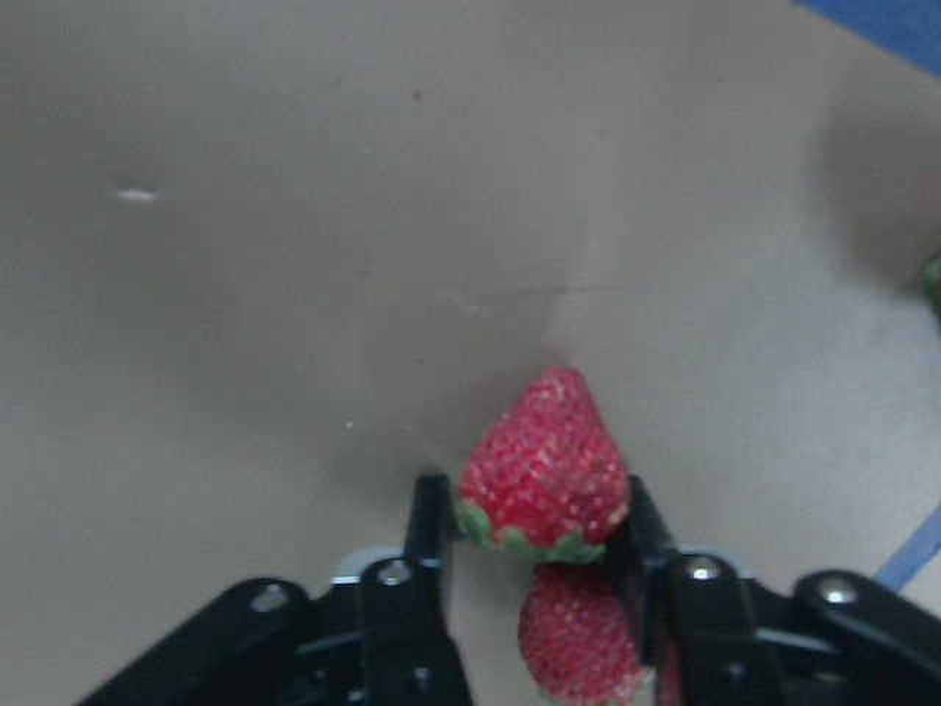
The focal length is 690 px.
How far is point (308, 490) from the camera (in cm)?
14.8
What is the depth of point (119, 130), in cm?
11.0
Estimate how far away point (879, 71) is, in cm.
11.1
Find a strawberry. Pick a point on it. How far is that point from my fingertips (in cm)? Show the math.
Where the fingertips would meet: pixel (531, 518), depth ≈ 15.9 cm
Strawberry: pixel (544, 481), depth ≈ 12.2 cm
Forward = object depth − fingertip depth = 12.2 − 15.9 = -3.7 cm
Right of the fingertips ≈ 0.0 cm
Down from the fingertips ≈ -1.5 cm
Total distance = √(forward² + right² + down²) = √((-3.7)² + 0.0² + (-1.5)²) = 4.0 cm
